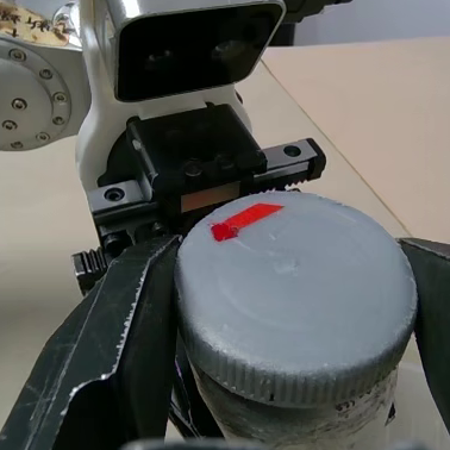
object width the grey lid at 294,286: 4.4 cm
